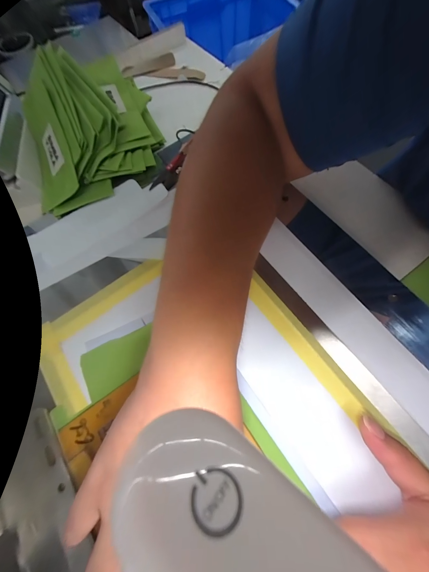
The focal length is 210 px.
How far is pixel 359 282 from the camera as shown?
0.322 metres

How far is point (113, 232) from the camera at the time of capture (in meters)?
0.255

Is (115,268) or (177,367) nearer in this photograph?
(177,367)

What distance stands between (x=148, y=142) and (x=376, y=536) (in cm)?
42.2

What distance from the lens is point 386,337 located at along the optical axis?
20.3 centimetres

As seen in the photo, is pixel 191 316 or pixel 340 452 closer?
pixel 191 316

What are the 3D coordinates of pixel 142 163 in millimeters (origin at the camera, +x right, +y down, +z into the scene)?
(-95, -161, 277)

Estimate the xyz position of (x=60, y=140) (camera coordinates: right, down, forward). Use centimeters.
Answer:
(-18.6, -17.6, 25.4)

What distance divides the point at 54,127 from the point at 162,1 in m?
0.698

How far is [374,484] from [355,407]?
5.5 cm

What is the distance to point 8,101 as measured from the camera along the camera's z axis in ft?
0.965

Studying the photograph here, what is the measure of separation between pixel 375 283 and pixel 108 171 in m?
0.395

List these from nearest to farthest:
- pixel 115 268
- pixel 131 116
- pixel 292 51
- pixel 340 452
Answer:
1. pixel 292 51
2. pixel 340 452
3. pixel 115 268
4. pixel 131 116

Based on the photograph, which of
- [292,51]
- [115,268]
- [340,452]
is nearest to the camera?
[292,51]

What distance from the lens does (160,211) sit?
0.260m

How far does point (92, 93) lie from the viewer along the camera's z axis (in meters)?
0.261

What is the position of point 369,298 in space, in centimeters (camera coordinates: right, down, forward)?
(23.9, 2.0, 32.4)

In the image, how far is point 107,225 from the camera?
25.6 centimetres

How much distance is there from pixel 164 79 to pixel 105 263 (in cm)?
38.6

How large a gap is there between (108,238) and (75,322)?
0.335 ft

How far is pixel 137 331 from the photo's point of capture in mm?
214

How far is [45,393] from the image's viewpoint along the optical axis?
20.3 centimetres

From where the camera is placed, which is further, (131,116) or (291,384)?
(131,116)
